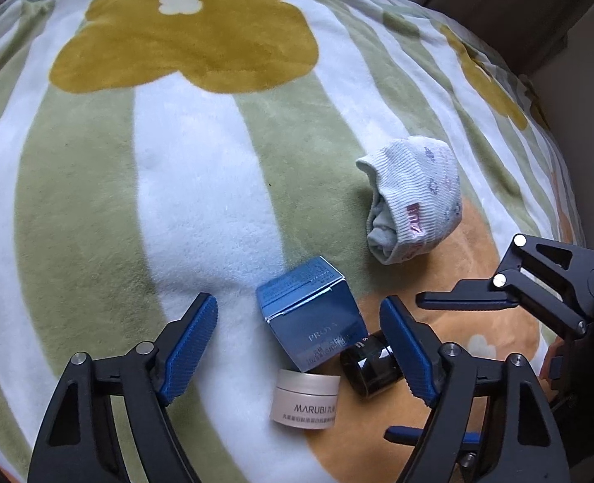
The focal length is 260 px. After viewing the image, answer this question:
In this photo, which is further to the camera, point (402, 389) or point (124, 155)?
point (402, 389)

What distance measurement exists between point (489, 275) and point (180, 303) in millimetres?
242

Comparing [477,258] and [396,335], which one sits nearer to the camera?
[396,335]

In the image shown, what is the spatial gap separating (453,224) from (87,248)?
0.607 ft

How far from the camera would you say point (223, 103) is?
0.428 feet

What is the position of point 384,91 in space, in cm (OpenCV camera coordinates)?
(7.6, -13.0, 18.5)

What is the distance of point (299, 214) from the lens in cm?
13.0

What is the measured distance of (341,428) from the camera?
118 millimetres

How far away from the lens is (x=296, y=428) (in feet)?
0.370

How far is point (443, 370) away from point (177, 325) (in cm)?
9.5

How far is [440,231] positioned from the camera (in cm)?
11.9

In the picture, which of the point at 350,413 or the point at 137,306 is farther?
the point at 350,413

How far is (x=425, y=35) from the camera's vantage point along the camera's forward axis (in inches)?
11.33

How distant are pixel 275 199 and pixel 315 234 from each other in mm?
27

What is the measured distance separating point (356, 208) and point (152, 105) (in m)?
0.134

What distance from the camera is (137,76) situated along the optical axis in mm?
114

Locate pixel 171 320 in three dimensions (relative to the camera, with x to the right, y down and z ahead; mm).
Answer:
(-58, 36, 103)

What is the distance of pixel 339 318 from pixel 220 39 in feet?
0.681

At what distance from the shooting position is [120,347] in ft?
0.290

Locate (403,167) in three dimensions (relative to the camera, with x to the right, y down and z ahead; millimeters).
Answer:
(52, -36, 112)

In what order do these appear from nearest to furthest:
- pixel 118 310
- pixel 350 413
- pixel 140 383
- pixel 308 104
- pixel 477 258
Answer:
pixel 140 383 → pixel 118 310 → pixel 350 413 → pixel 308 104 → pixel 477 258

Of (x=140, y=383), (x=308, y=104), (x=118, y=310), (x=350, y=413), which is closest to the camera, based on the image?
(x=140, y=383)

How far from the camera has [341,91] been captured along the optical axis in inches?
6.52
